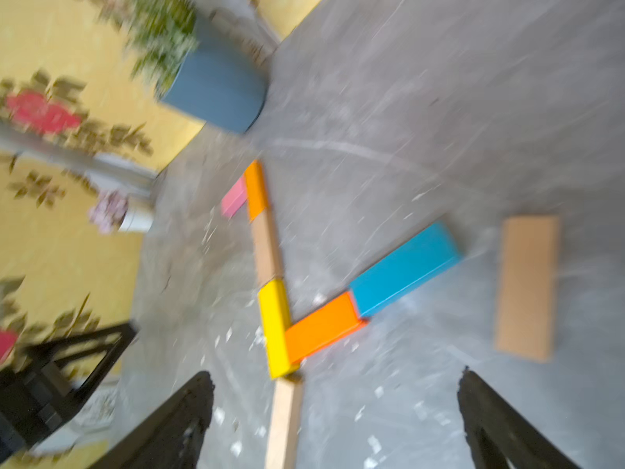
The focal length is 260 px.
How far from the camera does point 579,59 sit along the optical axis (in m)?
0.16

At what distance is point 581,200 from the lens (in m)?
0.15

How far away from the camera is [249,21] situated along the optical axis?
17.61 inches

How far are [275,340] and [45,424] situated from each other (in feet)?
0.59

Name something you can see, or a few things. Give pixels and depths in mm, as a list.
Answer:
- blue block (405, 267): 196 mm
- loose tan block (527, 289): 144 mm

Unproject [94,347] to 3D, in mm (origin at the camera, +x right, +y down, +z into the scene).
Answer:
(-182, 89, 234)

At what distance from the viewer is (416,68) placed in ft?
0.82

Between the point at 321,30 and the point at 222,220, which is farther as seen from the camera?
the point at 222,220

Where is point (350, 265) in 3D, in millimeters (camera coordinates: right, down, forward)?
(38, 28, 249)

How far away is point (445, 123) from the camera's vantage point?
0.711 ft

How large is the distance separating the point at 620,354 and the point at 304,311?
22.5 centimetres

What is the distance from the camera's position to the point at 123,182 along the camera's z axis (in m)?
0.74

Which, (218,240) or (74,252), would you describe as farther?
(74,252)

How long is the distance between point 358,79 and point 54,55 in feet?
1.76

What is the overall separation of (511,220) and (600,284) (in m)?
0.05

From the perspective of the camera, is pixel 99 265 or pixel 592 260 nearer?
pixel 592 260

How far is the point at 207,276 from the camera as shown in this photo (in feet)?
1.43

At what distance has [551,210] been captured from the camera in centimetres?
15.5
